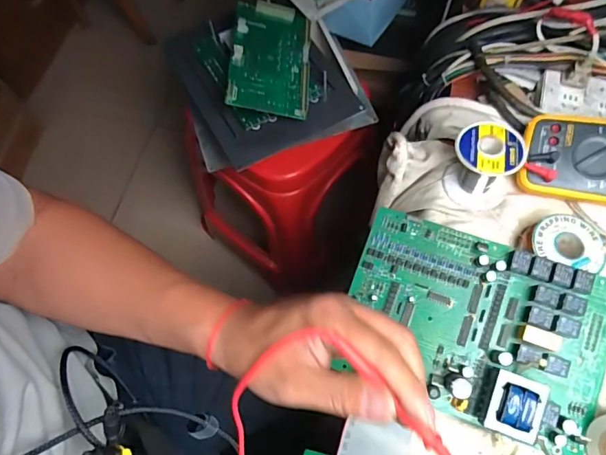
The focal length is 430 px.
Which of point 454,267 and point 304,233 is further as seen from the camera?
point 304,233

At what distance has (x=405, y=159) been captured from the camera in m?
0.478

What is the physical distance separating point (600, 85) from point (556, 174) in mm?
165

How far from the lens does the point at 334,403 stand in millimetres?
242

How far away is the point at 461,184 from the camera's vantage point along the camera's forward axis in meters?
0.461

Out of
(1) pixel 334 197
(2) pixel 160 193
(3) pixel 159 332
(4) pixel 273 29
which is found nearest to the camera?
(3) pixel 159 332

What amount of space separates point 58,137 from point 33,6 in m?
0.357

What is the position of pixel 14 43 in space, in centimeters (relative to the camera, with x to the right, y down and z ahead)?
(-80.7, -51.4, 125.9)

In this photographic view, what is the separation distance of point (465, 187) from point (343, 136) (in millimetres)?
323

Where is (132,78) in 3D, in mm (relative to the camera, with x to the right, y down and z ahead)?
(-516, -455, 1354)

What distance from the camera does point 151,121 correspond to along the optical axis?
131.3 centimetres

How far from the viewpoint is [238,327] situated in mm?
282

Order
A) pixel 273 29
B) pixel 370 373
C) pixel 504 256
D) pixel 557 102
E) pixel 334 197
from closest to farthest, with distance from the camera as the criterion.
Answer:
pixel 370 373 → pixel 504 256 → pixel 557 102 → pixel 273 29 → pixel 334 197

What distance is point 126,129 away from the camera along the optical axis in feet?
4.428

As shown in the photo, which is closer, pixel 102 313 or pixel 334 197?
pixel 102 313

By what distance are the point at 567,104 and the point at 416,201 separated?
0.215 m

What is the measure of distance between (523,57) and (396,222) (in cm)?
28.8

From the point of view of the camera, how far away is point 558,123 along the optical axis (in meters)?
0.433

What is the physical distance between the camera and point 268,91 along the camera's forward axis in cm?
63.5

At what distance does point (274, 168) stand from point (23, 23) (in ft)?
3.371

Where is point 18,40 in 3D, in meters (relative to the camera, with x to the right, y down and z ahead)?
(-0.797, -0.522, 1.261)

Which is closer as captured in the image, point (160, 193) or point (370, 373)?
point (370, 373)

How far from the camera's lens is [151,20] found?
5.120 feet
